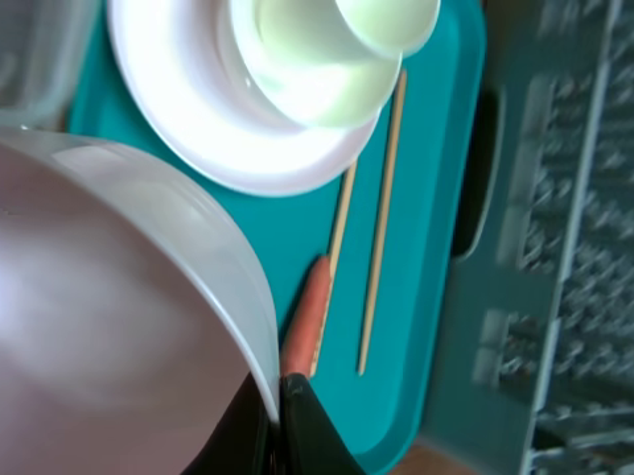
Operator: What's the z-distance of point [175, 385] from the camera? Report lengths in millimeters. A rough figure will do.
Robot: 133 millimeters
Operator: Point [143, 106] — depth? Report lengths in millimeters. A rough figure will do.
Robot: 214 millimeters
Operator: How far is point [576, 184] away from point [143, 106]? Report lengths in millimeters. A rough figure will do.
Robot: 299 millimeters
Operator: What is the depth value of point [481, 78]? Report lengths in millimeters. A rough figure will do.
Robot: 394 millimeters
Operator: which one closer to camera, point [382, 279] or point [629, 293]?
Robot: point [382, 279]
